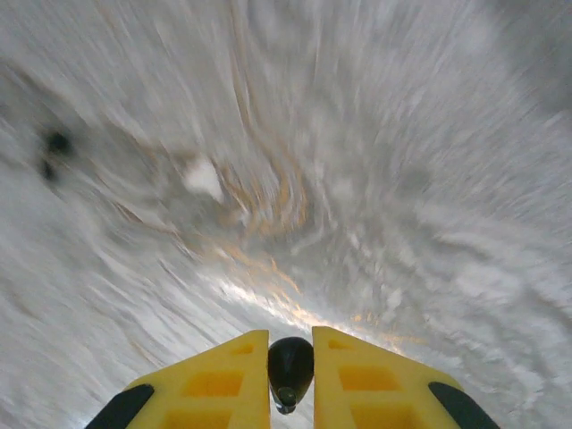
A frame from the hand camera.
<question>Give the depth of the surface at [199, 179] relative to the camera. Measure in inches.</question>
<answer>Around 6.8 in.</answer>
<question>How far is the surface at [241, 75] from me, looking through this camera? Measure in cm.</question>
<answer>It's 15.7 cm away.</answer>
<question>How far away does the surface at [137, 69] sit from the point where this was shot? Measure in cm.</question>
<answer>17.3 cm, roughly.</answer>
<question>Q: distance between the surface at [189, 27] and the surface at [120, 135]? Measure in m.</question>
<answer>Approximately 0.066 m.</answer>
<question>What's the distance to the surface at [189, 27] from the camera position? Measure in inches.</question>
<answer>Estimated at 6.3 in.</answer>
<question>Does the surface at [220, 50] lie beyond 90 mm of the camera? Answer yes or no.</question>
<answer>yes</answer>
